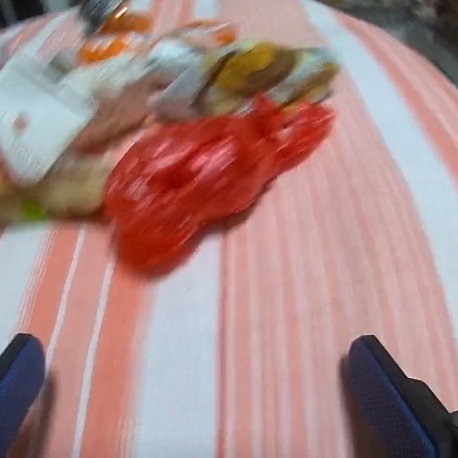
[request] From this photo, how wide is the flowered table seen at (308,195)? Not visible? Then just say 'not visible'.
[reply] not visible
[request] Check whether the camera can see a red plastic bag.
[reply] yes
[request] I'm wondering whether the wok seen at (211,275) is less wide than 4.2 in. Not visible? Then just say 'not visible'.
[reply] not visible
